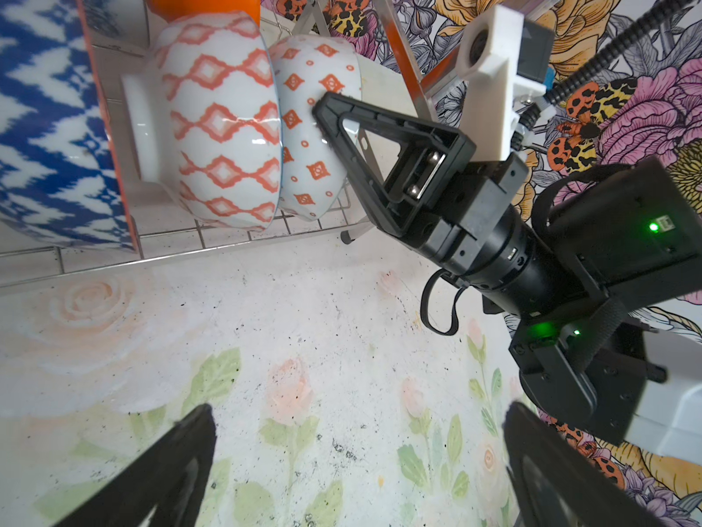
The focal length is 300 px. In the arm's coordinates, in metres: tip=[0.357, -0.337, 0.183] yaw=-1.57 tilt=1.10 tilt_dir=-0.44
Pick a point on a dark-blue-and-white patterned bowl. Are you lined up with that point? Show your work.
Dark-blue-and-white patterned bowl: pixel (31, 149)
Spot straight below the gripper: (203, 422)
Error right in the picture ≈ -0.102 m
Error up in the picture ≈ 0.072 m
Picture right, in the arm's axes = (cos(yaw), sin(yaw)) = (cos(-1.57), sin(-1.57)) = (0.001, -1.000)
Picture up, in the arm's axes = (-sin(yaw), cos(yaw)) = (1.000, 0.001)
Move = error right × picture right + error up × picture up = -0.102 × (0.001, -1.000) + 0.072 × (1.000, 0.001) = (0.072, 0.102) m
Goal = tip + move = (0.357, -0.337) + (0.072, 0.102) = (0.429, -0.235) m
Distance to move = √(0.072² + 0.102²) = 0.125 m
Lined up (within 0.02 m)? 0.125 ≥ 0.02, so no
